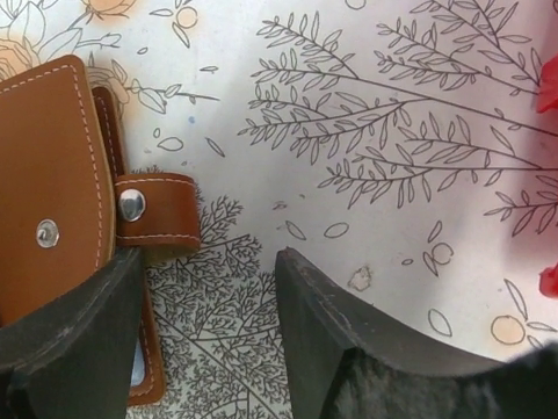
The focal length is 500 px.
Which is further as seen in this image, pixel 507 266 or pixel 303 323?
pixel 507 266

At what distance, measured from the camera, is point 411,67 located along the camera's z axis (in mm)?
158

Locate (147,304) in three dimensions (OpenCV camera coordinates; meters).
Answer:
(-0.041, 0.030, 0.154)

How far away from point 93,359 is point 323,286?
5.2 centimetres

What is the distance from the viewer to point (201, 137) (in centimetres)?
16.2

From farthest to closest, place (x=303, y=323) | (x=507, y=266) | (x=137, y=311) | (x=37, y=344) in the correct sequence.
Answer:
1. (x=507, y=266)
2. (x=137, y=311)
3. (x=303, y=323)
4. (x=37, y=344)

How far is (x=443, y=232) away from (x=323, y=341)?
0.255ft

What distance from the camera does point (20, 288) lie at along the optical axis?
0.472 ft

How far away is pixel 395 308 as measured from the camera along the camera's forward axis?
152 millimetres

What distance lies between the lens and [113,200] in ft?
0.46

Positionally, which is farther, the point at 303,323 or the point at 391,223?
the point at 391,223

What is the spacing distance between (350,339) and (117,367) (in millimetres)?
52

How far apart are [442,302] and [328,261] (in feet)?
0.11

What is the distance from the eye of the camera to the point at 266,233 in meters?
0.16

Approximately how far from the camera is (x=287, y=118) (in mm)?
160

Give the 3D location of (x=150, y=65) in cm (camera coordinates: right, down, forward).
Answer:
(-4.4, -4.9, 16.6)

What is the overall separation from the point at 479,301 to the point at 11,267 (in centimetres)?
13.8

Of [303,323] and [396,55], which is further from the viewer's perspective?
[396,55]

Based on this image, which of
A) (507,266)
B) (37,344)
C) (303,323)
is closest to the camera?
(37,344)

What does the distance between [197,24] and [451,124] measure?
8.7cm

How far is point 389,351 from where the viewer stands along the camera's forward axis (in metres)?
0.08

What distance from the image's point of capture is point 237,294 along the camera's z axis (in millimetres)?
156

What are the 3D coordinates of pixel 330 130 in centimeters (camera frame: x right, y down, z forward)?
(1.5, -2.4, 15.8)
